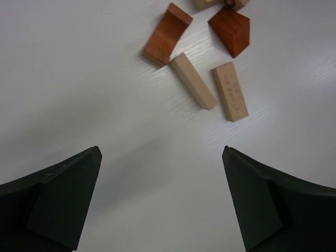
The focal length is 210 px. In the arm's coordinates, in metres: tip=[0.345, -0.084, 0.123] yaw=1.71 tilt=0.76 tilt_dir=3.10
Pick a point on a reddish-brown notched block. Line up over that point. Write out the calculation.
Reddish-brown notched block: at (167, 33)
Where the gripper would land: (148, 129)
Error right in the picture ≈ 0.022 m
Error up in the picture ≈ 0.113 m
Picture right, in the arm's axes = (cos(yaw), sin(yaw)) = (cos(1.71), sin(1.71)) = (-0.139, 0.990)
Picture up, in the arm's axes = (-sin(yaw), cos(yaw)) = (-0.990, -0.139)
Move = error right × picture right + error up × picture up = 0.022 × (-0.139, 0.990) + 0.113 × (-0.990, -0.139) = (-0.115, 0.006) m
New position = tip + move = (0.345, -0.084) + (-0.115, 0.006) = (0.230, -0.078) m
Distance to move = √((-0.115)² + 0.006²) = 0.115 m
Lined up already (within 0.02 m)? 0.115 ≥ 0.02, so no
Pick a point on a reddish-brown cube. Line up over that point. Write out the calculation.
Reddish-brown cube: at (231, 30)
Where the gripper would land: (148, 129)
Error right in the picture ≈ 0.096 m
Error up in the picture ≈ 0.117 m
Picture right, in the arm's axes = (cos(yaw), sin(yaw)) = (cos(1.71), sin(1.71)) = (-0.139, 0.990)
Picture up, in the arm's axes = (-sin(yaw), cos(yaw)) = (-0.990, -0.139)
Move = error right × picture right + error up × picture up = 0.096 × (-0.139, 0.990) + 0.117 × (-0.990, -0.139) = (-0.129, 0.079) m
New position = tip + move = (0.345, -0.084) + (-0.129, 0.079) = (0.216, -0.005) m
Distance to move = √((-0.129)² + 0.079²) = 0.151 m
Lined up already (within 0.02 m)? 0.151 ≥ 0.02, so no
